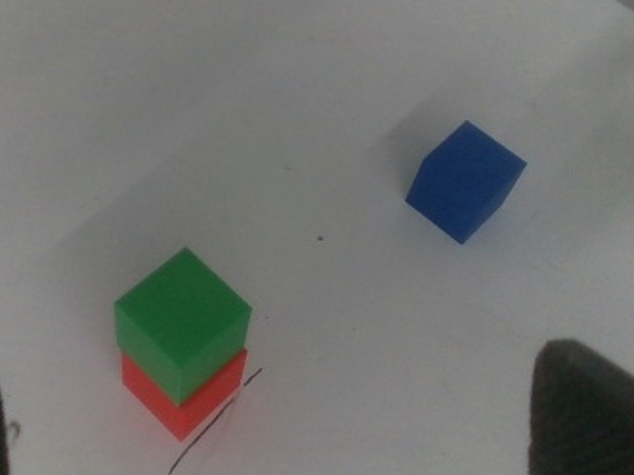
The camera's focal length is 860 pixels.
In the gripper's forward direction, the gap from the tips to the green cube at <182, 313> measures 27.6 cm.
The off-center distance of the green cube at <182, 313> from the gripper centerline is 3.5 cm to the left.
